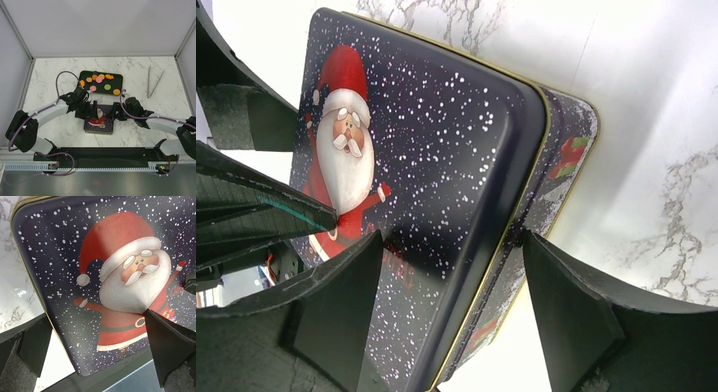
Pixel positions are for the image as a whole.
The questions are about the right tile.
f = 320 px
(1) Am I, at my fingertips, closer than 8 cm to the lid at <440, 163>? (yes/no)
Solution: yes
